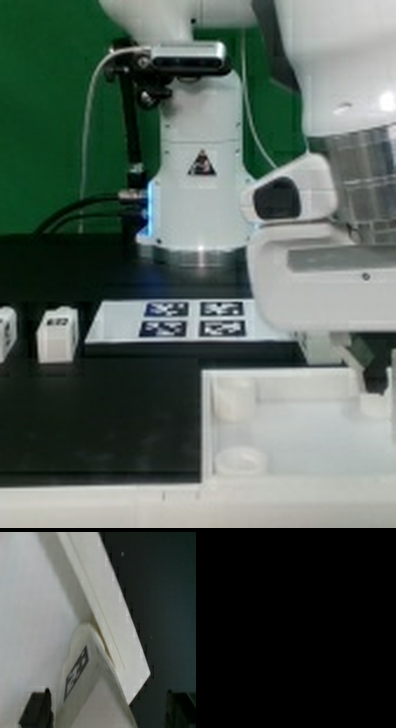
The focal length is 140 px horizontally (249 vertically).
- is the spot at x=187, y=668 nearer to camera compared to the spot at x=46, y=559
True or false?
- False.
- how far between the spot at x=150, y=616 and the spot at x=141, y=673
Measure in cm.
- Approximately 4.6 centimeters.
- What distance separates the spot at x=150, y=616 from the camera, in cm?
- Approximately 16.2 centimeters.
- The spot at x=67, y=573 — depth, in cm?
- Approximately 13.8 centimeters.
